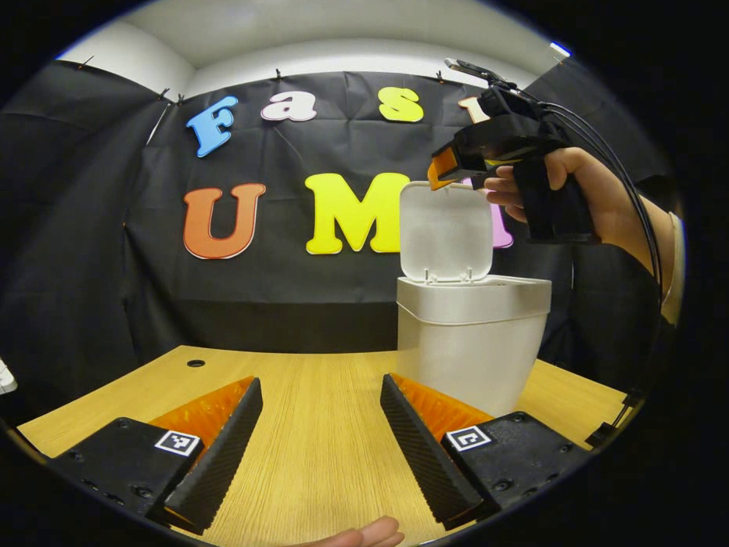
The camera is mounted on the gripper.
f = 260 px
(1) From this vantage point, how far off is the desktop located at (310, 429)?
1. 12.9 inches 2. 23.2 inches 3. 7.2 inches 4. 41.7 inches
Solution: 1
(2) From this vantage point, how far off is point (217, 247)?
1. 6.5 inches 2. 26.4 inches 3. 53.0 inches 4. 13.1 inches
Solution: 2
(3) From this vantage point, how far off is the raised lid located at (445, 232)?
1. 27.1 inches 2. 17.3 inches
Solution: 2
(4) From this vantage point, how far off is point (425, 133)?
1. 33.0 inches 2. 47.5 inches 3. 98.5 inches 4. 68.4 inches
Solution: 1
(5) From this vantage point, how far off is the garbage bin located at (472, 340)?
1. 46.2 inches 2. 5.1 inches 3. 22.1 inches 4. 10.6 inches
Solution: 4
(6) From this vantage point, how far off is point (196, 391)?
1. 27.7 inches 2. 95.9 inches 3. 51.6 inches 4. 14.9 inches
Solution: 4
